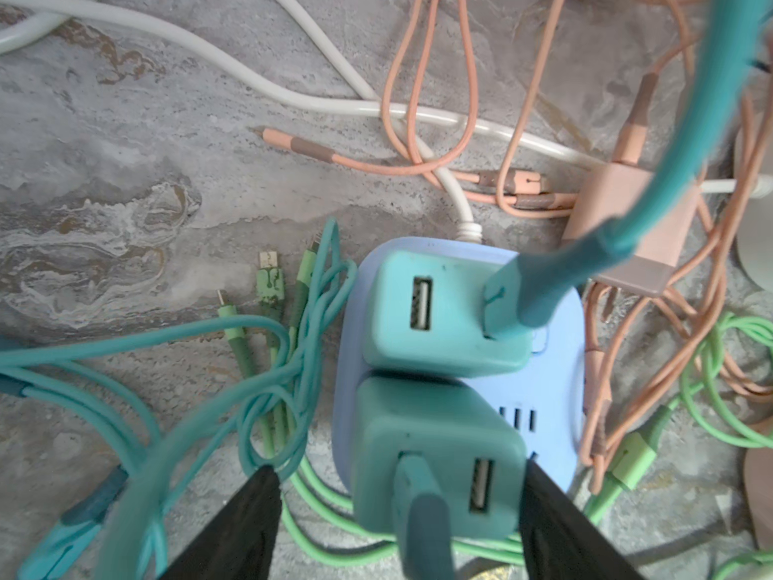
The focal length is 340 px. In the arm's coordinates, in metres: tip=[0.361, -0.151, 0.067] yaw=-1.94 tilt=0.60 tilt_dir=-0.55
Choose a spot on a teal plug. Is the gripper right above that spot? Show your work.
Teal plug: at (424, 335)
Spot straight below the gripper: (395, 480)
Gap right in the picture ≈ 0.005 m
Gap up in the picture ≈ 0.037 m
Picture right, in the arm's axes = (cos(yaw), sin(yaw)) = (cos(-1.94), sin(-1.94)) = (-0.361, -0.933)
Picture up, in the arm's axes = (-sin(yaw), cos(yaw)) = (0.933, -0.361)
Move = gap right × picture right + gap up × picture up = 0.005 × (-0.361, -0.933) + 0.037 × (0.933, -0.361) = (0.033, -0.018) m
Target = tip + move = (0.361, -0.151) + (0.033, -0.018) = (0.394, -0.169) m
Length of the move = √(0.033² + (-0.018)²) = 0.038 m
Lined up (within 0.02 m)? 0.038 ≥ 0.02, so no
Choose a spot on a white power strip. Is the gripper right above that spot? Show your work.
White power strip: at (537, 395)
Spot straight below the gripper: (395, 480)
Gap right in the picture ≈ 0.060 m
Gap up in the picture ≈ 0.015 m
Picture right, in the arm's axes = (cos(yaw), sin(yaw)) = (cos(-1.94), sin(-1.94)) = (-0.361, -0.933)
Picture up, in the arm's axes = (-sin(yaw), cos(yaw)) = (0.933, -0.361)
Move = gap right × picture right + gap up × picture up = 0.060 × (-0.361, -0.933) + 0.015 × (0.933, -0.361) = (-0.008, -0.061) m
Target = tip + move = (0.361, -0.151) + (-0.008, -0.061) = (0.353, -0.212) m
Length of the move = √((-0.008)² + (-0.061)²) = 0.062 m
Lined up (within 0.02 m)? 0.062 ≥ 0.02, so no
